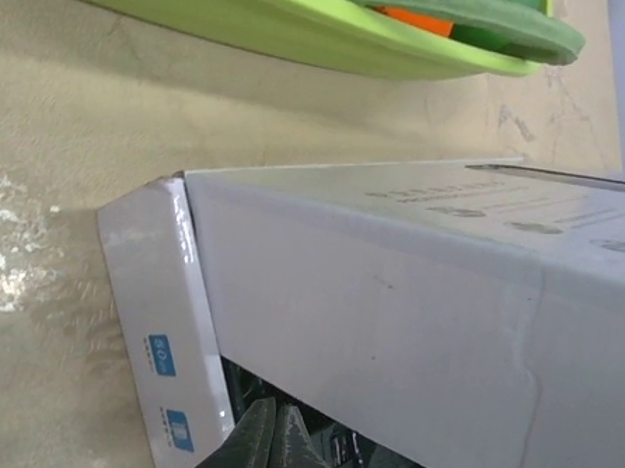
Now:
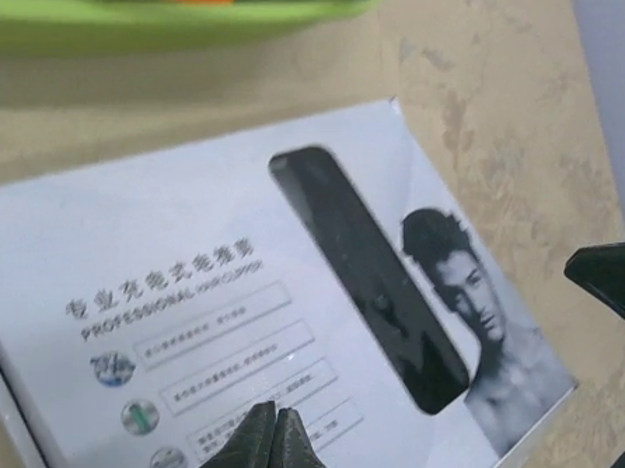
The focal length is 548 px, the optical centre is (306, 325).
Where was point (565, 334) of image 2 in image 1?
hidden
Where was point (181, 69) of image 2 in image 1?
[341, 89]
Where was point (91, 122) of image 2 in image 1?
[265, 123]
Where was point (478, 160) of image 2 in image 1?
hidden
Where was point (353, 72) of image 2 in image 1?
[466, 126]
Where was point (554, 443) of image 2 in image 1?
out of view
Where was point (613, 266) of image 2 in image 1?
moved
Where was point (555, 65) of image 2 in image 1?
[602, 156]
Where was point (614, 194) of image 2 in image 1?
out of view
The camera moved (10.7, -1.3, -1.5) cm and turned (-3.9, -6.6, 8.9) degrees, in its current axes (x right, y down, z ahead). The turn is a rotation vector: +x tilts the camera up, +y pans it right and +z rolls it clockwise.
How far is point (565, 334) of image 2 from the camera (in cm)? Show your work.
Match in image 1: hidden, so can't triangulate
Estimated depth ≈ 55.7 cm
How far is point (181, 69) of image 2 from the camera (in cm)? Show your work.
Match in image 1: (341, 89)
Lens distortion: small
Corrected for the turn = (341, 89) rotated by (3.9, 6.6, -8.9) degrees = (365, 33)
Shift in x = 365 - 181 = 184 px
Pixels from centre = 365 - 306 = 59 px
Depth = (focal length × move right - pixels from centre × move ahead) / shift = (548 × 10.7 - 59 × (-1.5)) / 184 = (5863.6 - (-88.5)) / 184 = 5952.1 / 184 = 32.3 cm
